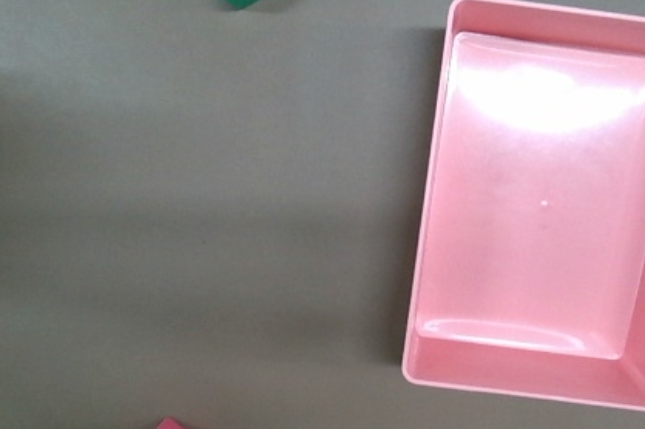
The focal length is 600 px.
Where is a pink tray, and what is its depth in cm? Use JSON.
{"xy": [587, 124], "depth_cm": 56.7}
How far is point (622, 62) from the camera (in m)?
0.552
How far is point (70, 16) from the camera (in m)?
0.557
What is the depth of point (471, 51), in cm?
55.4
